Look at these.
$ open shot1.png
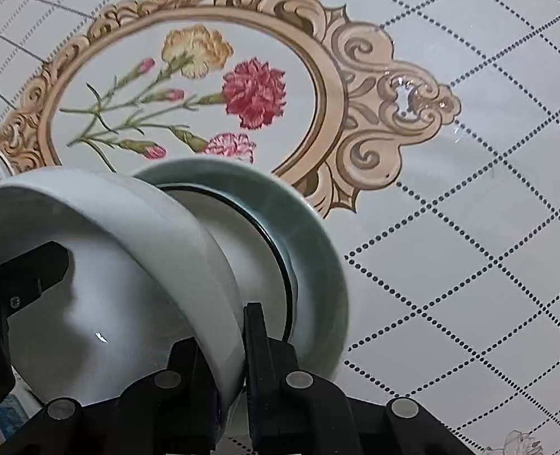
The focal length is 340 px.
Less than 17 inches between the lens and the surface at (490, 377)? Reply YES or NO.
YES

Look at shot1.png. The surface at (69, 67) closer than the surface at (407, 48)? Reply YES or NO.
NO

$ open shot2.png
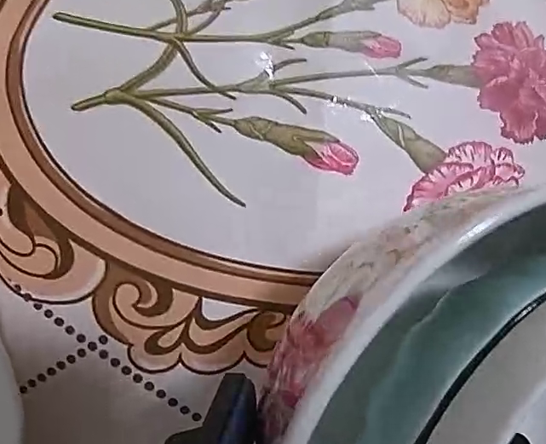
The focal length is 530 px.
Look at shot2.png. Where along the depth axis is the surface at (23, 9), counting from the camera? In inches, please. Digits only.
6.5

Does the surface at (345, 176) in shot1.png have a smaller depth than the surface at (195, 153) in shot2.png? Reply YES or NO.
NO

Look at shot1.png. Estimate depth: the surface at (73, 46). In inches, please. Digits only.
9.2

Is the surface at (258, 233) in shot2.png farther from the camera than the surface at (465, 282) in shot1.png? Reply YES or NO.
NO

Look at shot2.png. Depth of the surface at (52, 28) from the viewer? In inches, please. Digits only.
6.6

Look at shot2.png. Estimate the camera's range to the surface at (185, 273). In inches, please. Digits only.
6.8

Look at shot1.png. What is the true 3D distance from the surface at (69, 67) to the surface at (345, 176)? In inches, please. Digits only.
9.8

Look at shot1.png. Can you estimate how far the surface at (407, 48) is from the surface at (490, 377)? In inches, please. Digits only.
9.3

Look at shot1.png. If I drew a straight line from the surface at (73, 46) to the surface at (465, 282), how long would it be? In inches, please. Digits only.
14.4

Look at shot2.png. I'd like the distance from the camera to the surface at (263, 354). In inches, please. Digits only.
6.8

